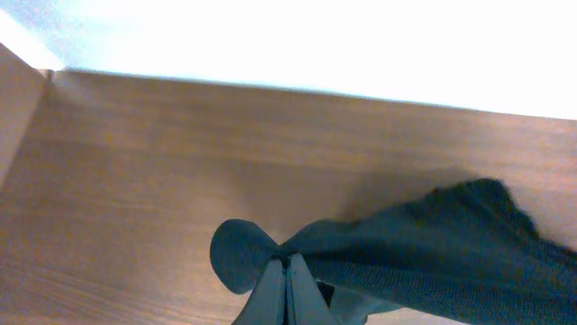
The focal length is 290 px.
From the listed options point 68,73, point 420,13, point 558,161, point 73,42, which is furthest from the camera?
point 68,73

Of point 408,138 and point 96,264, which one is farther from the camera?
point 408,138

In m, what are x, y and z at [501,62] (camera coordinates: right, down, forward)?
(0.322, -0.152, 0.438)

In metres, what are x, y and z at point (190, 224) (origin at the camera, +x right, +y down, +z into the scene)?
(-0.160, 0.099, 0.475)

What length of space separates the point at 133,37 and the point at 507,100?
2.143 ft

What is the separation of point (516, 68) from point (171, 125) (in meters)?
0.576

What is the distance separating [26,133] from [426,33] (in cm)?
68.3

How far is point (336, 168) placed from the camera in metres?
0.513

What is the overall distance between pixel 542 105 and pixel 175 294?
709mm

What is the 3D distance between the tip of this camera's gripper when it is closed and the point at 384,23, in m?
0.391

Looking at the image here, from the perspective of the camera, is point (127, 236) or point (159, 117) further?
point (159, 117)

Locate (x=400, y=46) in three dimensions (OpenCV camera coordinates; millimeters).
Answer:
(164, -171, 428)

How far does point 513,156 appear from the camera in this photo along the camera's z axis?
52.6 centimetres

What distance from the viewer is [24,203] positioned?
479mm

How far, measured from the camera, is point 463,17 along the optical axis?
14.53 inches

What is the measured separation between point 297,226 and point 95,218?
0.331 meters

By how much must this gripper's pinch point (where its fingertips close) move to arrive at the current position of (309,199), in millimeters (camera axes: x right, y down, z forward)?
(36, 26, 398)

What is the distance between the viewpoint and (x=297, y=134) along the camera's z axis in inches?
20.92

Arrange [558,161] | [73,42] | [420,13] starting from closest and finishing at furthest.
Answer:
[420,13]
[73,42]
[558,161]

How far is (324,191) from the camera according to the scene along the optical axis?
498 mm

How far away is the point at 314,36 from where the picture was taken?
426 mm

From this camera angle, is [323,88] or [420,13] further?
[323,88]

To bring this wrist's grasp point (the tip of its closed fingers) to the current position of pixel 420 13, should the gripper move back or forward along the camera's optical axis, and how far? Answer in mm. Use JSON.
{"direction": "forward", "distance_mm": 274}

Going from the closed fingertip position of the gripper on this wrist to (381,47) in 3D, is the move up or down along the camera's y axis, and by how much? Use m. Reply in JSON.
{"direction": "up", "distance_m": 0.206}

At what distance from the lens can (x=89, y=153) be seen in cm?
51.1

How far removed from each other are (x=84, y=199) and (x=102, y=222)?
53 mm

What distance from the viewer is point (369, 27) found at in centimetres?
40.0
